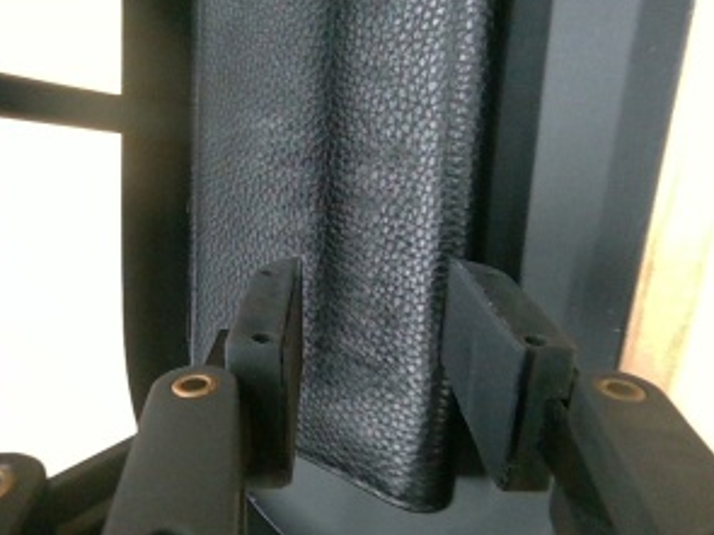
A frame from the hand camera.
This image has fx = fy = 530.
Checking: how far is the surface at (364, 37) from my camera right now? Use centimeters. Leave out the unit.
12.2

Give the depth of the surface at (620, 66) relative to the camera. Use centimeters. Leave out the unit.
12.2

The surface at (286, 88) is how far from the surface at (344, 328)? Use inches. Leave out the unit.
2.7

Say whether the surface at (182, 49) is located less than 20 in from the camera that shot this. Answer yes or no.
Yes

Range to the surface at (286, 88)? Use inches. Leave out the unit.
5.8

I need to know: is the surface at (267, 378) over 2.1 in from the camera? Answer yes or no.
Yes

